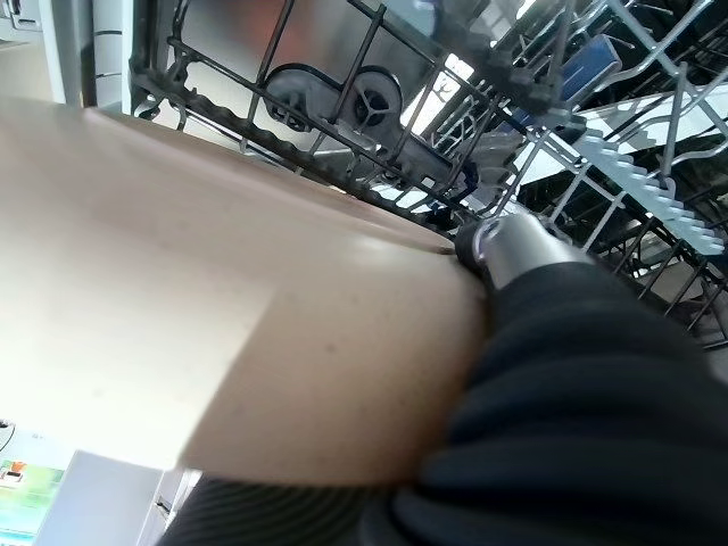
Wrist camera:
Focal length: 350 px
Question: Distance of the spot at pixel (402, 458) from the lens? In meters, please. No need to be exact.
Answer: The distance from the camera to the spot at pixel (402, 458) is 0.07 meters.

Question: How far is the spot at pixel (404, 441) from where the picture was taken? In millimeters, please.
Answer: Looking through the camera, the spot at pixel (404, 441) is about 67 millimeters away.

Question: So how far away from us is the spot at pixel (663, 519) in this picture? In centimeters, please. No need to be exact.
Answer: The spot at pixel (663, 519) has a depth from the camera of 4 centimeters.

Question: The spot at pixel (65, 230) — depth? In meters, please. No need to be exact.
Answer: The spot at pixel (65, 230) sits 0.06 meters from the camera.

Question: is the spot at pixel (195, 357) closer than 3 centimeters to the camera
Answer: no

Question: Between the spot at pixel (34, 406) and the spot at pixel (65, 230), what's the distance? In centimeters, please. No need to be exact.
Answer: The spot at pixel (34, 406) and the spot at pixel (65, 230) sit about 3 centimeters from each other.

